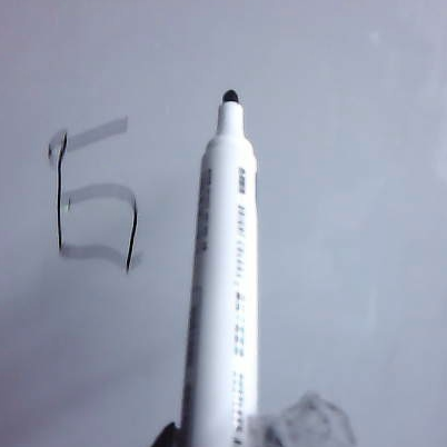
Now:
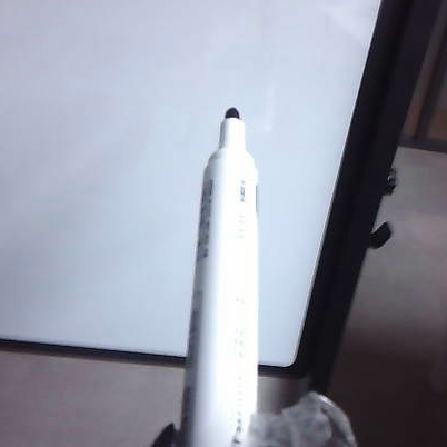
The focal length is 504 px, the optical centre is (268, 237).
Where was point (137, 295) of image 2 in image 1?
out of view
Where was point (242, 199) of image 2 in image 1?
moved
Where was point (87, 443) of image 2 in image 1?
out of view
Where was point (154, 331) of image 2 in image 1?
out of view
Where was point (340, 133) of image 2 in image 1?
out of view
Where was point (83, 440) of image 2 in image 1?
out of view
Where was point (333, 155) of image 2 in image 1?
out of view
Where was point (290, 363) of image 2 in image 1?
out of view
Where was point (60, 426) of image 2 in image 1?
out of view
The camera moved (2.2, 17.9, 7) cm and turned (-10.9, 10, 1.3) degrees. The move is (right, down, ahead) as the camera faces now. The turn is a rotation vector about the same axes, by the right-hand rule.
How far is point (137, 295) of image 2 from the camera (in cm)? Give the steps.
In image 1: out of view, so can't triangulate
Depth by eye: about 48.5 cm
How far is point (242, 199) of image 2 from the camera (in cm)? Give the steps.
In image 1: it moved, so can't triangulate
Depth by eye: about 11.2 cm
